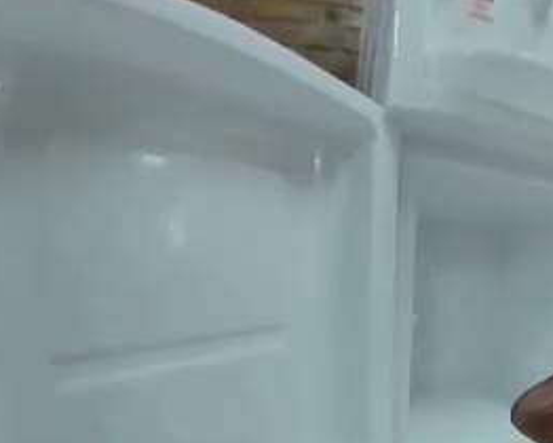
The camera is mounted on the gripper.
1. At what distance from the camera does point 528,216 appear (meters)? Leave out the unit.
0.34
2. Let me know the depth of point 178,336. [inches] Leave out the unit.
7
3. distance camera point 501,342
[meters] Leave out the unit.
0.38
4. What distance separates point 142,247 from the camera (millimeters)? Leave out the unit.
183
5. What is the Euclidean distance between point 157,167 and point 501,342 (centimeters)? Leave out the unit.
49
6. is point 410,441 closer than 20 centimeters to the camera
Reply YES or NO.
NO.
